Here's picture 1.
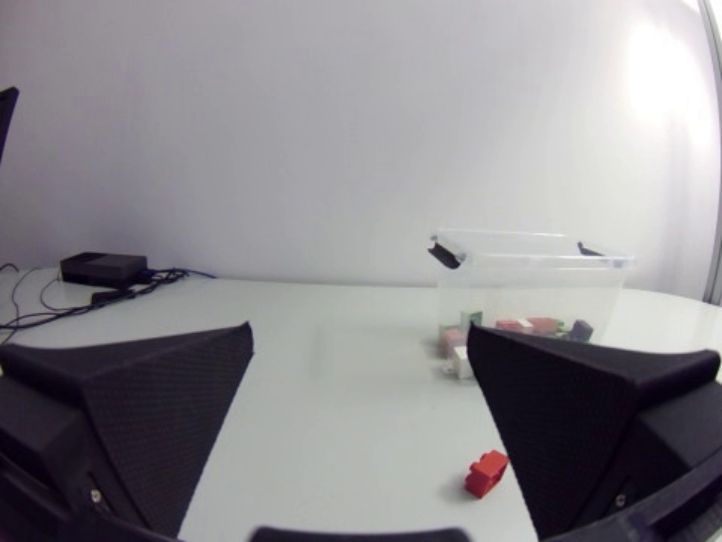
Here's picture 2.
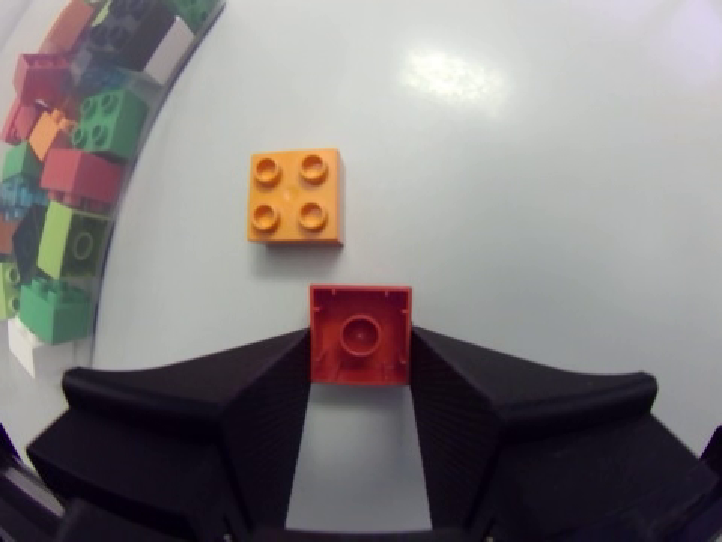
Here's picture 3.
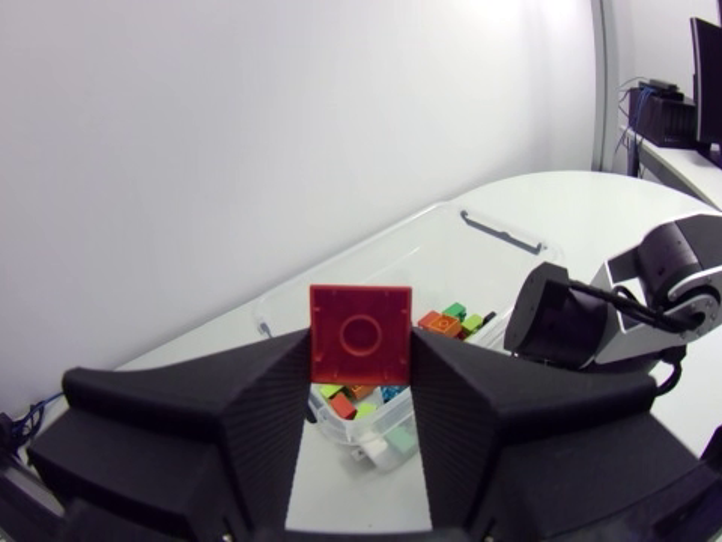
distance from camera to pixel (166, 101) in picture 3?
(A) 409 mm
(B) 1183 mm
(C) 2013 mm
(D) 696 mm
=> (A) 409 mm
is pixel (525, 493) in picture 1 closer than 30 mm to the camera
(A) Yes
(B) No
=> (B) No
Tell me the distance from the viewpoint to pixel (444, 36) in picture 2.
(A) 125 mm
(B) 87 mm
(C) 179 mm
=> (A) 125 mm
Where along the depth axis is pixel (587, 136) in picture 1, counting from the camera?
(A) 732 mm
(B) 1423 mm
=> (A) 732 mm
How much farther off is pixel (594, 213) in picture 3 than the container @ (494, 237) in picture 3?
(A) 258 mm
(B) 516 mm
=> (A) 258 mm
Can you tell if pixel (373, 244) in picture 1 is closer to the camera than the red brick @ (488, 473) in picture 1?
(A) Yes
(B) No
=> (B) No
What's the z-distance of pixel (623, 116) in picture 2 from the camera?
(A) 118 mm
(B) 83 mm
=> (A) 118 mm
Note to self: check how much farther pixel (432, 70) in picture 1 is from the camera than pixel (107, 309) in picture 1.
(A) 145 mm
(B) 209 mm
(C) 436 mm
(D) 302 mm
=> (A) 145 mm
